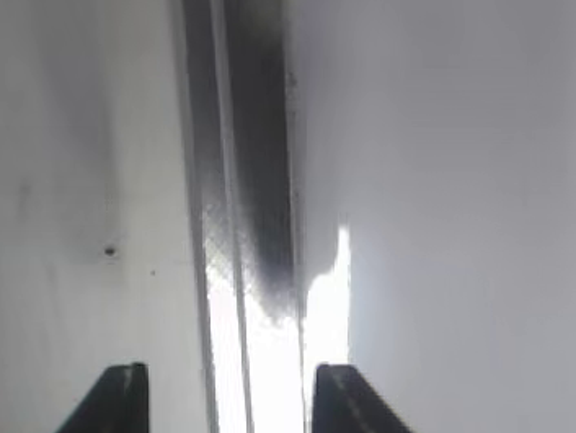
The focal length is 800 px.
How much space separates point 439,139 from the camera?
0.147 m

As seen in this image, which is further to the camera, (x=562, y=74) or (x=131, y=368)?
(x=562, y=74)

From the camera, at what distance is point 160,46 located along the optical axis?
0.136 metres

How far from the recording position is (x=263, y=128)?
14.2 cm

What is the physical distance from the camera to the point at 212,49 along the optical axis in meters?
0.137

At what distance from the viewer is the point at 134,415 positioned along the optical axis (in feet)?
0.329

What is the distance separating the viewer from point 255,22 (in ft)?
0.448

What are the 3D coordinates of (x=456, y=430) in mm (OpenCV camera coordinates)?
(33, 43, 167)

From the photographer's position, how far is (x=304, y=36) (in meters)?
0.138

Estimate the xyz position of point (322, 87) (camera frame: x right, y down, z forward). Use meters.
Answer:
(0.006, -0.022, 0.141)

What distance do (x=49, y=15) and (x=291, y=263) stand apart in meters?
0.062

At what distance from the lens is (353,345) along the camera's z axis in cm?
15.8

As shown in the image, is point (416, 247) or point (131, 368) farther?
point (416, 247)

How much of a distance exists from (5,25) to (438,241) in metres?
0.086

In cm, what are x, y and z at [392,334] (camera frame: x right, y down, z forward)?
(2.0, 2.3, 15.8)

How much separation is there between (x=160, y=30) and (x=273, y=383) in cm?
7.1

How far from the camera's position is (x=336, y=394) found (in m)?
0.106

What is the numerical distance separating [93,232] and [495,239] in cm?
7.4

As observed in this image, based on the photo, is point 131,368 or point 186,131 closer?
point 131,368

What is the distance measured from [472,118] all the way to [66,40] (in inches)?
2.84

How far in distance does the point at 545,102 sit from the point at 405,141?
25mm
